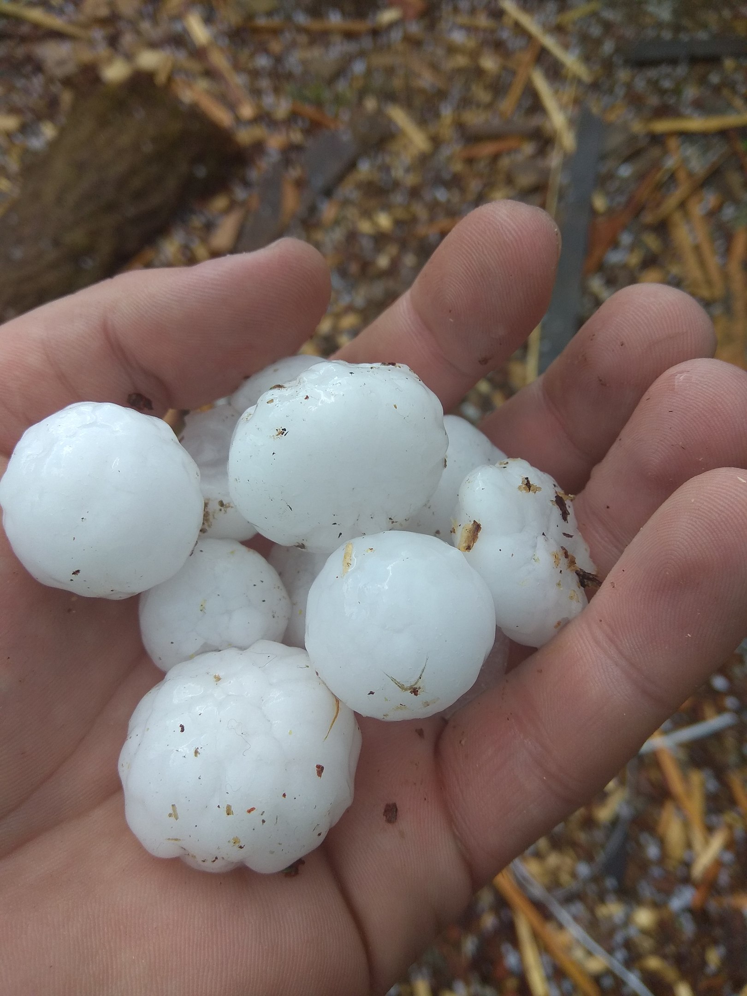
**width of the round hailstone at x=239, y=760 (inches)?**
approximately 1.5 in

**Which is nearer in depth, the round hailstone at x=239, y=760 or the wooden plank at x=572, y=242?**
the round hailstone

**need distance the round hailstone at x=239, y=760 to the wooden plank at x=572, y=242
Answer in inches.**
approximately 7.7 in

